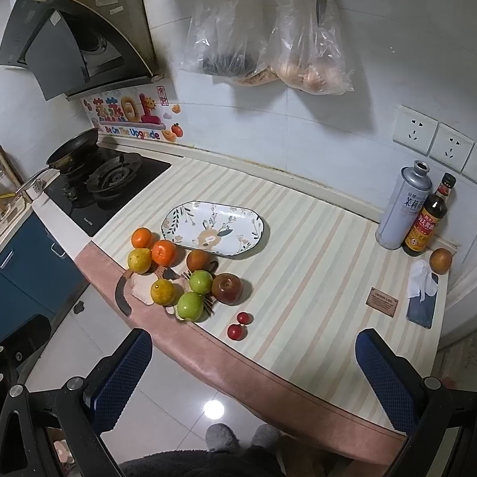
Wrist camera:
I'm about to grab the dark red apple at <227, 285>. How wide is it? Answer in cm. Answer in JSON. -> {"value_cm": 6.4}
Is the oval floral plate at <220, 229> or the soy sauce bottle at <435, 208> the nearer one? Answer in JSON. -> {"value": "soy sauce bottle"}
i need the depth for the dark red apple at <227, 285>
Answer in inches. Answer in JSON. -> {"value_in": 19.6}
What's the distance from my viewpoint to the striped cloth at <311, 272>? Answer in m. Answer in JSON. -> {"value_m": 0.562}
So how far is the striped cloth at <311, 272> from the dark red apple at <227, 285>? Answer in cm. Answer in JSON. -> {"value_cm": 19.9}
